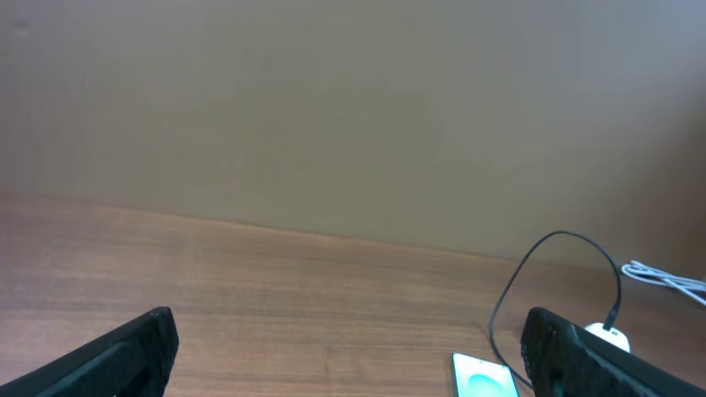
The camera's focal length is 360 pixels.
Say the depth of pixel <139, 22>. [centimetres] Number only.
50.7

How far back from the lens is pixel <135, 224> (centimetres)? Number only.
55.5

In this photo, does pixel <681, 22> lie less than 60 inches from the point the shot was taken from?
yes

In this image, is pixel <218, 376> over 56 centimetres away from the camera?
no

